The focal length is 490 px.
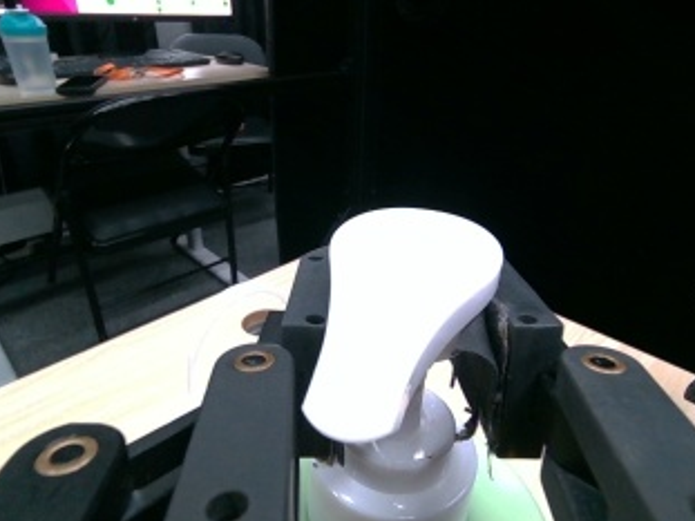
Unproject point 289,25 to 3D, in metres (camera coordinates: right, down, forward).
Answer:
(-0.149, -0.603, 1.246)

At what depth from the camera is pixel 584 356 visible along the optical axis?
73mm

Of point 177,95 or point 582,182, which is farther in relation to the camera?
point 582,182

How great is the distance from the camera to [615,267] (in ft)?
3.80

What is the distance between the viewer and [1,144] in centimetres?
159.7

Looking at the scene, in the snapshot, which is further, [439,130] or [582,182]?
[439,130]

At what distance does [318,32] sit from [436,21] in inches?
12.46

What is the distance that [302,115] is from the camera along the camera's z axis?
139.0 centimetres

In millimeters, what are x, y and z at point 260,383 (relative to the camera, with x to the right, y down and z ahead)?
(-12, 17, 68)

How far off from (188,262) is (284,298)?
4.643 ft

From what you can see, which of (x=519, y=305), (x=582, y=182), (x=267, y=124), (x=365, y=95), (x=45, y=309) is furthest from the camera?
(x=267, y=124)

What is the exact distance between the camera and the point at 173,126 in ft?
3.76

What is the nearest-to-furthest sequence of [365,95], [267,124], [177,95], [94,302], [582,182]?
[177,95] < [582,182] < [94,302] < [365,95] < [267,124]

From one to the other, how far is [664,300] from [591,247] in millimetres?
202

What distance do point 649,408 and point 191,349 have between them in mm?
486

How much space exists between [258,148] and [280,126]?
1.14m

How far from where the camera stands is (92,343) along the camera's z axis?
1.47 metres

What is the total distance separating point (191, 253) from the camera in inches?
73.96

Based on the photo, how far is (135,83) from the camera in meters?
1.17

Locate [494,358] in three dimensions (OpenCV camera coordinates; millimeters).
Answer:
(26, 17, 84)

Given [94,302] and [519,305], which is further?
[94,302]

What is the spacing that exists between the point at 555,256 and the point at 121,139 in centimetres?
108.8

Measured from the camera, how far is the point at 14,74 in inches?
42.24
